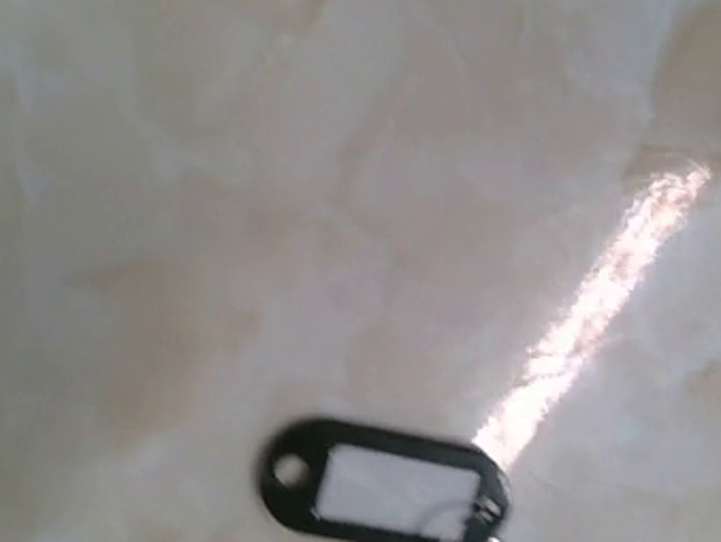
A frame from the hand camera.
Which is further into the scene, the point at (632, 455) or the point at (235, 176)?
point at (632, 455)

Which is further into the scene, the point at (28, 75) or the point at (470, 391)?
point at (470, 391)

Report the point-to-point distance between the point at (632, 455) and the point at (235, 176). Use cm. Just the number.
9.8

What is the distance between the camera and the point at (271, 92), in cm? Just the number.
14.0

